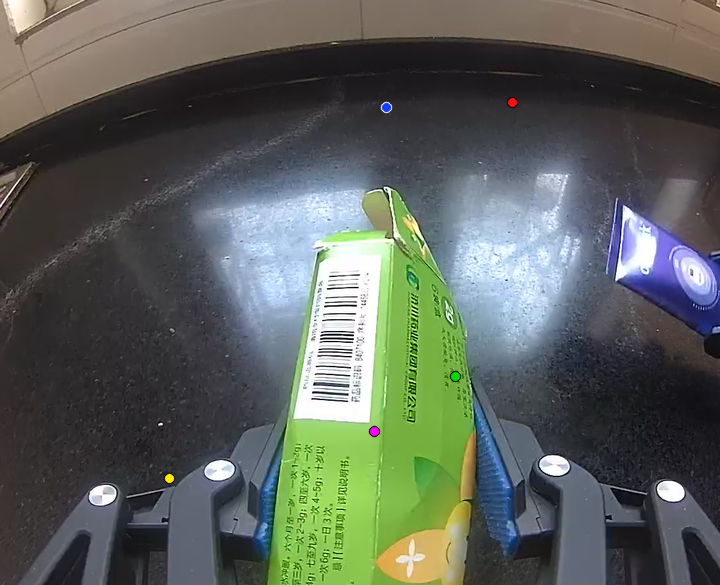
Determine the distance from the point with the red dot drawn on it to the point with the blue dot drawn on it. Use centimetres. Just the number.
13.2
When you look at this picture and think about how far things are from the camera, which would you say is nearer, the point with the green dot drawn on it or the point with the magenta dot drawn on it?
point with the magenta dot drawn on it
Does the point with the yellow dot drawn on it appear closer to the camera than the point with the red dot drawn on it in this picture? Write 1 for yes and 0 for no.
1
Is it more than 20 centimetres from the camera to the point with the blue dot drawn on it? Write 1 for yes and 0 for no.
1
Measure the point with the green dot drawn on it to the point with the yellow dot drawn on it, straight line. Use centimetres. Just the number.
14.2
